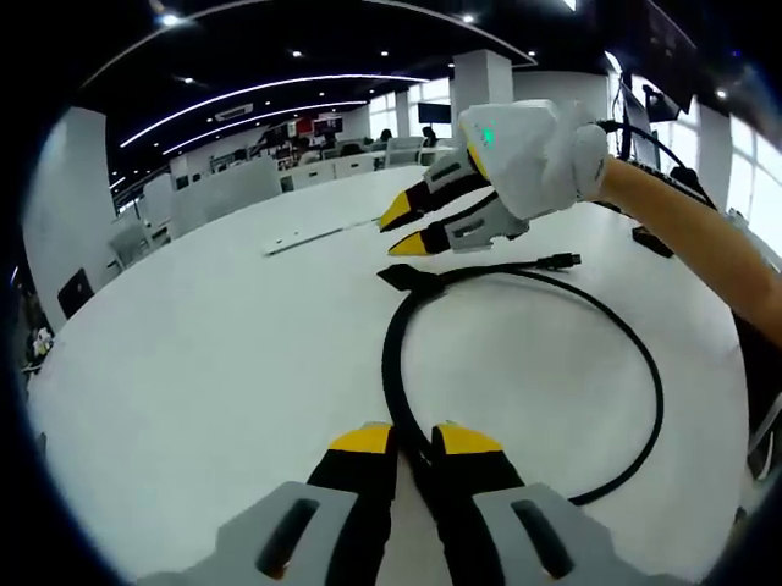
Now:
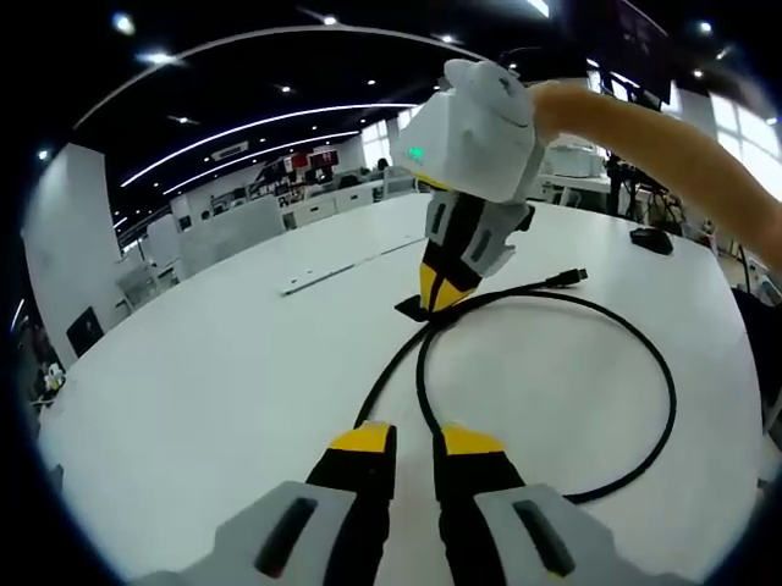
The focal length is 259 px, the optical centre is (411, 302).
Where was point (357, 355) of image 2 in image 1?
[331, 320]
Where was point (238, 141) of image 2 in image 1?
[243, 102]
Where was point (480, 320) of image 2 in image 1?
[466, 295]
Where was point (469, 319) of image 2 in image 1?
[455, 292]
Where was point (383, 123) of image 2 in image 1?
[392, 95]
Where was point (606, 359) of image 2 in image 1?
[593, 352]
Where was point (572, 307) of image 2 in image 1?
[563, 292]
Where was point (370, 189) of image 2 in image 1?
[372, 159]
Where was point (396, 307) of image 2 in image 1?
[378, 273]
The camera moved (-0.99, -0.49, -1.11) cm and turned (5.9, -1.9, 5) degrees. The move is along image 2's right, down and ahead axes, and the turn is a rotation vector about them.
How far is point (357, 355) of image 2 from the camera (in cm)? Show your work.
Match in image 1: (331, 320)
Lens distortion: small
Corrected for the turn = (331, 320) rotated by (-5.9, 1.9, -5) degrees = (342, 353)
Shift in x = 342 - 357 = -15 px
Pixels from centre = 342 - 411 = -69 px
Depth = (focal length · move right - pixels from centre · move ahead) / shift = (259 · (-0.99) - (-69) · (-1.11)) / (-15) = (-256.41 - 76.59) / (-15) = -333 / (-15) = 22.2 cm
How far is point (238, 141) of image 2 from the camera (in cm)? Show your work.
Match in image 1: (243, 102)
Lens distortion: too large to triangulate
Depth ≈ 402.7 cm
